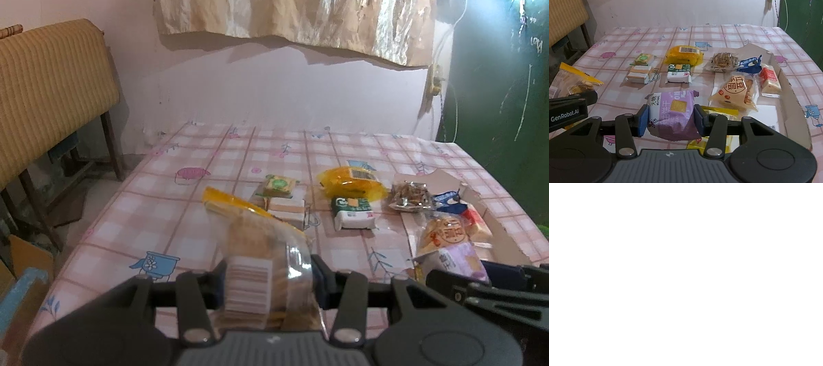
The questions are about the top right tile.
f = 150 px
- To grasp the green-and-white packet at (679, 74), what opening width is needed? A rough figure will do.
- 5 centimetres
- How far away from the viewer does the checked tablecloth at (623, 44) sit? A rough figure will do.
- 53 centimetres
- Which sits closer to the camera, the purple biscuit packet at (672, 115) or the yellow bag at (685, 55), in this frame?
- the purple biscuit packet
